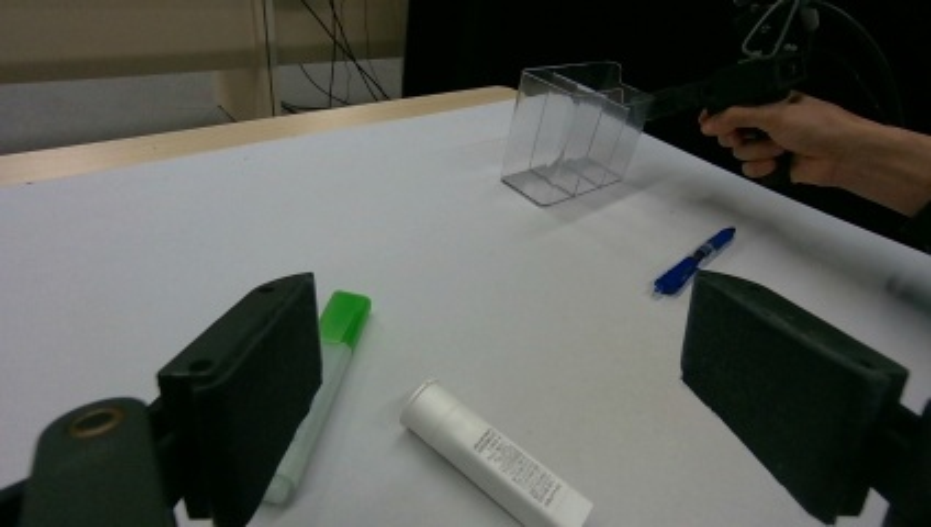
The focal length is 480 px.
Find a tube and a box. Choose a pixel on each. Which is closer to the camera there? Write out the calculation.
Tube: pixel (495, 453), depth: about 20.2 cm
Box: pixel (571, 130), depth: about 39.2 cm
Comparison: 20.2 < 39.2
Closer to the camera: tube
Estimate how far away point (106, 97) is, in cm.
201.5
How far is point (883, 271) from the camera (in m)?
0.423
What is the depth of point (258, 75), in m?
1.645
